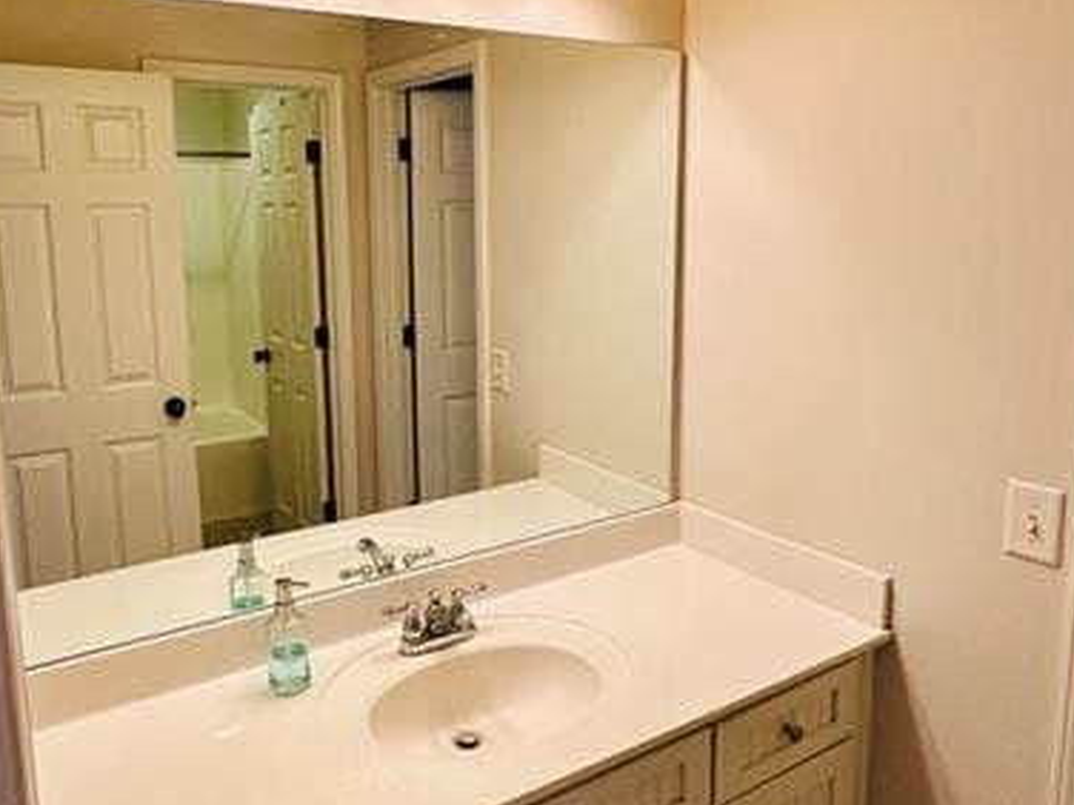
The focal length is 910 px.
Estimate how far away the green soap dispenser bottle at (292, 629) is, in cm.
150.2
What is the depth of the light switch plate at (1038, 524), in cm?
144.2
